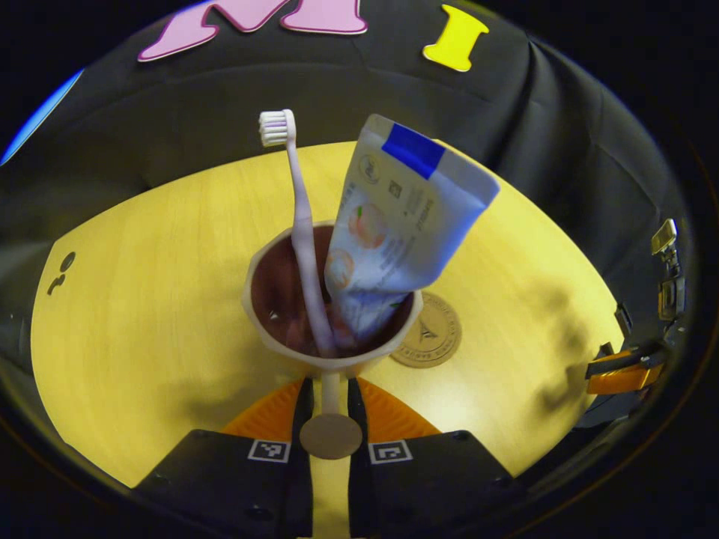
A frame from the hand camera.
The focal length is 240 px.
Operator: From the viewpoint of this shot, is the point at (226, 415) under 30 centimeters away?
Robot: Yes.
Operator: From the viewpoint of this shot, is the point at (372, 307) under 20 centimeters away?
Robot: Yes.
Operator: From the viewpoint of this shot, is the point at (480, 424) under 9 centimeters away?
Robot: No.
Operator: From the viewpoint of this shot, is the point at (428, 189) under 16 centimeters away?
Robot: Yes.
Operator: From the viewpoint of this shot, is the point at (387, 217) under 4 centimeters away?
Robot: No.
